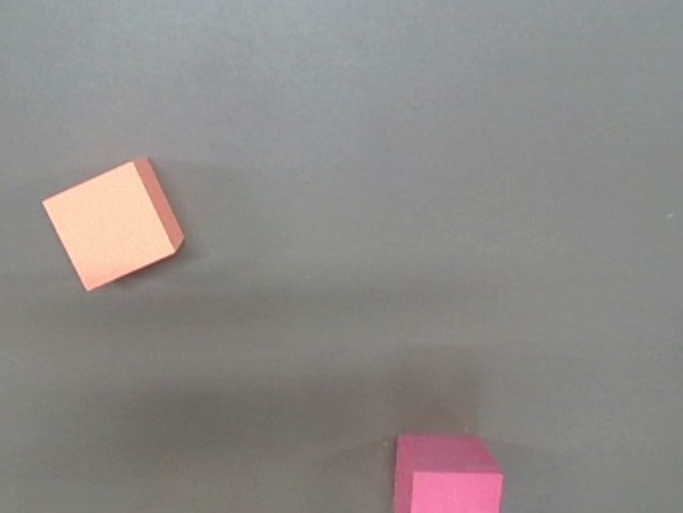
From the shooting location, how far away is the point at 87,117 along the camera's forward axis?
0.491m

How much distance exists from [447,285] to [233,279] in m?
0.146

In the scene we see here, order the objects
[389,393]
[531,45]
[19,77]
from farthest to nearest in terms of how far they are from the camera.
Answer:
[389,393]
[531,45]
[19,77]

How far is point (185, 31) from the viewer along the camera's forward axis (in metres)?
0.488

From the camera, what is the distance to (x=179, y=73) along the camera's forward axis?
493 millimetres

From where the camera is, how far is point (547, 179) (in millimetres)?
534

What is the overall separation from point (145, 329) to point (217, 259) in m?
0.070

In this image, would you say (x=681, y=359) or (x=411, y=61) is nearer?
(x=411, y=61)

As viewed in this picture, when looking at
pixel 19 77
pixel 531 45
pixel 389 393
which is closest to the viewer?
pixel 19 77

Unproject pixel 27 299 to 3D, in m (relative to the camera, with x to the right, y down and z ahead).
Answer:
(-0.213, 0.029, 0.509)

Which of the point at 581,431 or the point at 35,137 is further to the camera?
the point at 581,431

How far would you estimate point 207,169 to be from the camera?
19.93 inches

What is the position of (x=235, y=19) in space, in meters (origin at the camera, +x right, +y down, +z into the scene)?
(-0.068, -0.151, 0.491)

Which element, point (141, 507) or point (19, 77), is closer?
point (19, 77)

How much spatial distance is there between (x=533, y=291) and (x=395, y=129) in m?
0.148

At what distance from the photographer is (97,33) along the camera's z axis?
0.482 m

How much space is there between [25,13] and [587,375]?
0.452m

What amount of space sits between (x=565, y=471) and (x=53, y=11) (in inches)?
18.71

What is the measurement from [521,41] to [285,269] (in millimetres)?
214

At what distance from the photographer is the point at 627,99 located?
53.0 centimetres

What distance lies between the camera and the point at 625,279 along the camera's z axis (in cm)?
55.4

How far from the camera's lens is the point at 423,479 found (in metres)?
0.502

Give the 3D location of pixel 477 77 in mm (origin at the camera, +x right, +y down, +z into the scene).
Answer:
(87, -117, 516)
